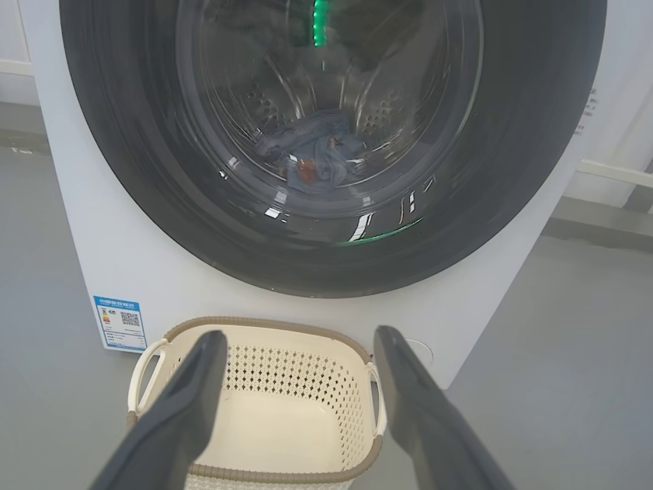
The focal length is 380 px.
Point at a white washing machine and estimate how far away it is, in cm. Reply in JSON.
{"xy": [296, 175], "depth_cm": 50.5}
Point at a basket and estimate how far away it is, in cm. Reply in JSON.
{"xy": [285, 456], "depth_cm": 52.8}
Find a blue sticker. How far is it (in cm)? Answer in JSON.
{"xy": [119, 317], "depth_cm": 55.4}
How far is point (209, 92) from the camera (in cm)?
41.3
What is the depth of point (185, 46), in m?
0.368
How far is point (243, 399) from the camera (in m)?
0.587
